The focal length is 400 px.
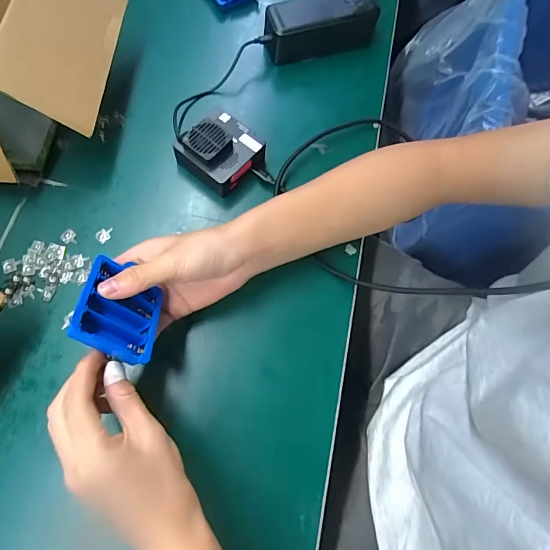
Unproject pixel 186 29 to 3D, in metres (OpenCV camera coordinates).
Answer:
(-0.122, -0.337, 0.504)

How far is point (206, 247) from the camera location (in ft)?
1.047

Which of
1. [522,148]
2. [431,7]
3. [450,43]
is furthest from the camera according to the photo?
[431,7]

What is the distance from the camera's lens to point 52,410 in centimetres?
26.6

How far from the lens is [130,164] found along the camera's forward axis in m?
0.433

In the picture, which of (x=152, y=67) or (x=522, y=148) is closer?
(x=522, y=148)

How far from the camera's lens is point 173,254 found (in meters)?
0.308

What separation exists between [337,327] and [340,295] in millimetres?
31

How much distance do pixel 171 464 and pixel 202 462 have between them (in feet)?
0.200

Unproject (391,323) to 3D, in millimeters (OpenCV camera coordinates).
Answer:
(140, 57, 531)

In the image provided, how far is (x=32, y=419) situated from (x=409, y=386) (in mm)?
393

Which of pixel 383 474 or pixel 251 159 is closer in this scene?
pixel 251 159

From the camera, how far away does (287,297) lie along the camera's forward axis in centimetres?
40.2

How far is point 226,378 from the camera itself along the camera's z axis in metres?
0.373

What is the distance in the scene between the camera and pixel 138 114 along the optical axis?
1.493ft

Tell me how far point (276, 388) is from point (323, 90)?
14.33 inches

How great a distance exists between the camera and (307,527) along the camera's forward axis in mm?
353

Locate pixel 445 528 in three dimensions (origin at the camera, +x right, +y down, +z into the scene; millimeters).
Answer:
(128, 195, 359)

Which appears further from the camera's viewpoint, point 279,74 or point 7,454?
point 279,74

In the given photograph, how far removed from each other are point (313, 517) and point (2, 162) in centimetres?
42.9

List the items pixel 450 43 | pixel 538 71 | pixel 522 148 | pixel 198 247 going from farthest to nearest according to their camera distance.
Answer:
pixel 538 71
pixel 450 43
pixel 522 148
pixel 198 247

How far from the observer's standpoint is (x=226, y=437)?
354 mm

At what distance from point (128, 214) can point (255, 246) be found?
0.169 m
